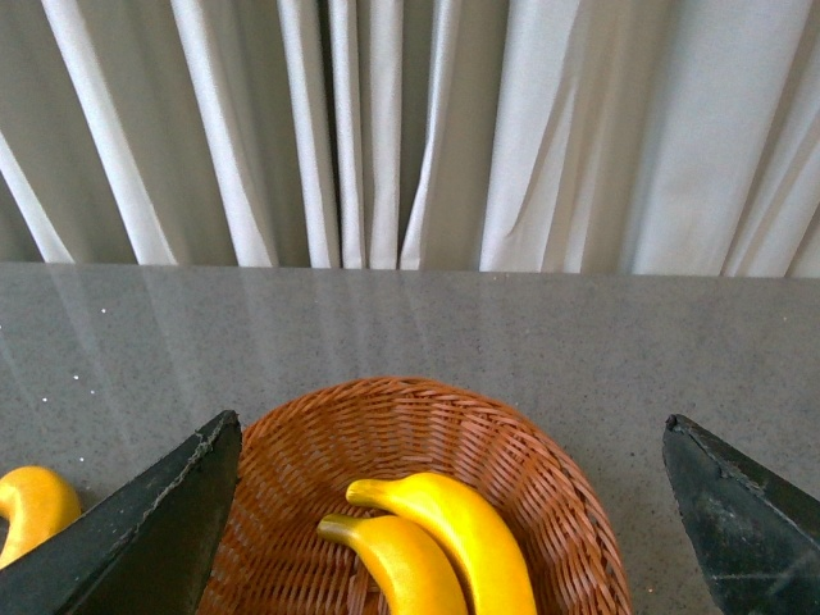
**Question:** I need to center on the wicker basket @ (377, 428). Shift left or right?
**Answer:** left

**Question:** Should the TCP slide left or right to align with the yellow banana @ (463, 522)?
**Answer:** right

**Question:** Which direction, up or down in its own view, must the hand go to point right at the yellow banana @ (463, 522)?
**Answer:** down

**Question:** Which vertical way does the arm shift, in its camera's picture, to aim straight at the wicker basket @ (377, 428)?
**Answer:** down

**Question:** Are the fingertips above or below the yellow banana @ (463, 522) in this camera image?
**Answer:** above

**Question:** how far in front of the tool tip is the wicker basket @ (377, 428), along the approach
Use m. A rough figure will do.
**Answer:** 0.20m

